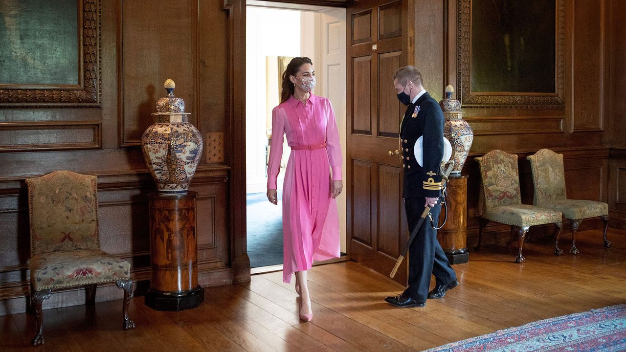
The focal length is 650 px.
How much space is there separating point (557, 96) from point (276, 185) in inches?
153

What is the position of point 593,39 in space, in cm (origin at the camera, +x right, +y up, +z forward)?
(301, 146, 693)

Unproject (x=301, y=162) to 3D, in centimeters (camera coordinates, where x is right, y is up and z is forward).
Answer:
(-8, 9, 415)

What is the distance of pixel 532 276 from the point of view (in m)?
5.16

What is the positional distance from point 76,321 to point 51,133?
1262 millimetres

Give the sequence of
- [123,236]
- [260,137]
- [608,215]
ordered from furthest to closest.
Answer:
1. [260,137]
2. [608,215]
3. [123,236]

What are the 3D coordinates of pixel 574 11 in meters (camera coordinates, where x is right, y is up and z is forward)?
(2.75, 1.73, 6.76)

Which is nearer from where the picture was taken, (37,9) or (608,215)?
(37,9)

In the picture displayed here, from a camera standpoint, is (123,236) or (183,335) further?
(123,236)

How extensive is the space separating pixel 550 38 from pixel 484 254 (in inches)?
94.0

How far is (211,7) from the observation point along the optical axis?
484 centimetres

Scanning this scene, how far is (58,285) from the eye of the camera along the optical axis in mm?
3725

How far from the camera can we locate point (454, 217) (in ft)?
18.1

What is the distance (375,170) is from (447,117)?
2.55ft

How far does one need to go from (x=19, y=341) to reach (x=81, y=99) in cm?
163

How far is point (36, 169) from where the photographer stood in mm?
4316

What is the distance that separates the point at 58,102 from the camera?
433 centimetres

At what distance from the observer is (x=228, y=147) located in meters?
5.01

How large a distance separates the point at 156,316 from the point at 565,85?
4837 mm

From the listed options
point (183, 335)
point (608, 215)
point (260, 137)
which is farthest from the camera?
point (260, 137)

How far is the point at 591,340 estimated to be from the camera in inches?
147

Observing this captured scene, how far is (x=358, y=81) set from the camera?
5402 millimetres
